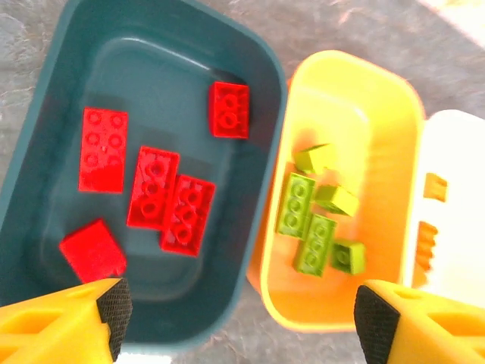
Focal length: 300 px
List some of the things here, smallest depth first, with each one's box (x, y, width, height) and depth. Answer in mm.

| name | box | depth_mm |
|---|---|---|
| red toy brick | [59, 219, 68, 64] | 213 |
| red toy brick | [78, 108, 50, 85] | 226 |
| red toy brick | [127, 146, 53, 85] | 238 |
| red toy brick | [161, 175, 55, 81] | 251 |
| dark teal plastic bin | [0, 0, 286, 352] | 259 |
| red toy brick | [208, 82, 41, 57] | 264 |
| green toy brick | [294, 144, 42, 30] | 288 |
| green toy brick | [315, 186, 43, 30] | 298 |
| green toy brick | [277, 173, 39, 66] | 305 |
| green toy brick | [293, 215, 43, 62] | 315 |
| green toy brick | [330, 240, 36, 35] | 318 |
| yellow plastic bin | [247, 51, 177, 281] | 338 |
| orange toy brick | [423, 173, 25, 29] | 375 |
| orange toy brick | [415, 221, 23, 51] | 387 |
| yellow plastic bin | [403, 110, 82, 199] | 406 |

